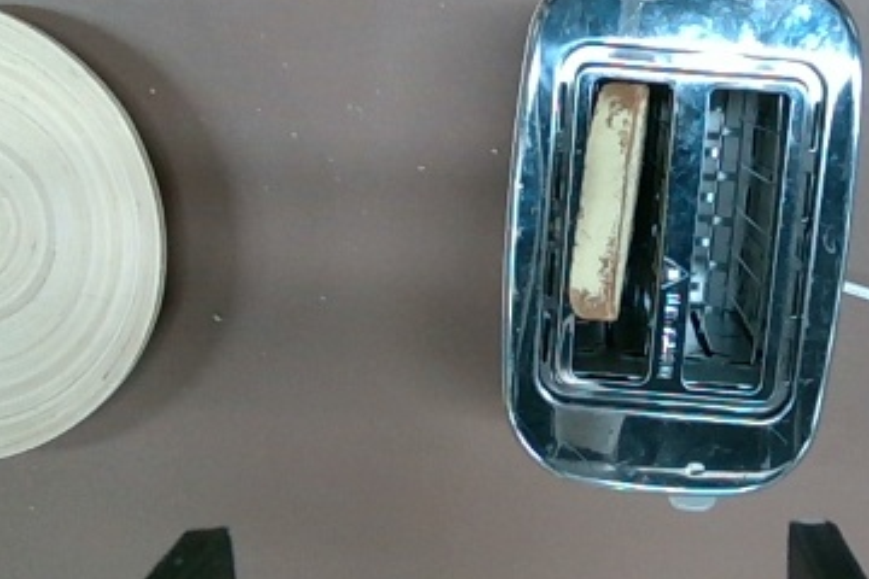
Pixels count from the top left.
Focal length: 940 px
Q1. Quick one: lateral offset from the jaws to the toaster at pixel (681, 244)? Use inches. Number only. Positive means right.
A1. 2.4

Q2. Given the gripper's current pointing direction, how far ahead of the fingertips is the toaster at pixel (681, 244)? Use inches. Number only.
A2. 10.3

